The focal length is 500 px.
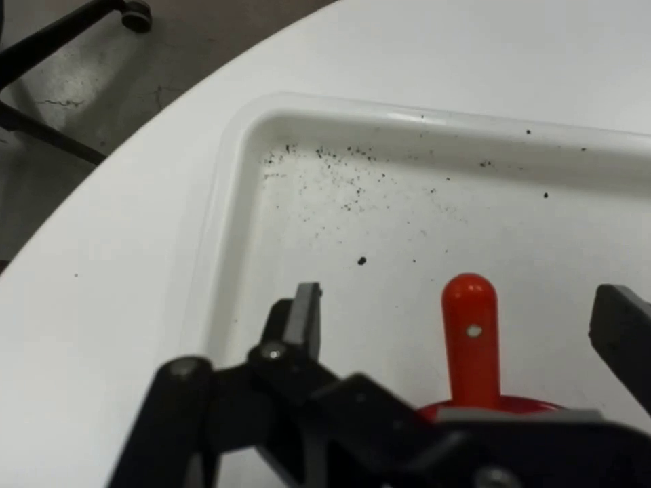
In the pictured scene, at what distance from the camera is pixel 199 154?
0.278 metres

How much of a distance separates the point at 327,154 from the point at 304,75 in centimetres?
5.4

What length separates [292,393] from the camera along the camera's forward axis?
102 millimetres

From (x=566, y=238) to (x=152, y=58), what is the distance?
45.49 inches

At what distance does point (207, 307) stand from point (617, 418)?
0.636ft

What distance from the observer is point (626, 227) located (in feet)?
0.781

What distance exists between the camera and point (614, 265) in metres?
0.235

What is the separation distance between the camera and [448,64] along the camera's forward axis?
27.5 centimetres

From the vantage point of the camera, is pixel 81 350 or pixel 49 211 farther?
pixel 49 211

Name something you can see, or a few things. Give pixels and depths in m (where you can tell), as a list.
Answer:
- bowl (522, 403)
- red handle (471, 360): 0.156 m

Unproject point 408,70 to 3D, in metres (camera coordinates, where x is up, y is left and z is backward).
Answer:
(0.097, -0.047, -0.277)

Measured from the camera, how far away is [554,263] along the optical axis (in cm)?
23.9

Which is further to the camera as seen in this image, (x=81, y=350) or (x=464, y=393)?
(x=81, y=350)

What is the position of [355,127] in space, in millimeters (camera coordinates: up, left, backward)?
(57, -15, -245)

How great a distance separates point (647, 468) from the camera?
73mm

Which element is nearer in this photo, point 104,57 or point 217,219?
point 217,219

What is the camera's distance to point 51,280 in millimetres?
270

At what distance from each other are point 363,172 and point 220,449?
174 mm
